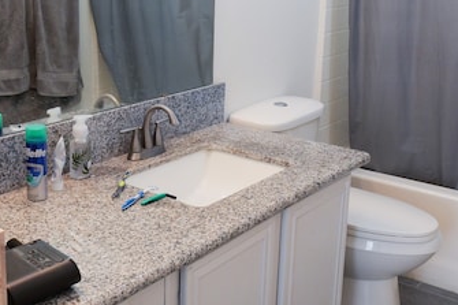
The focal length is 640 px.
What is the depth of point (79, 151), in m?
1.68
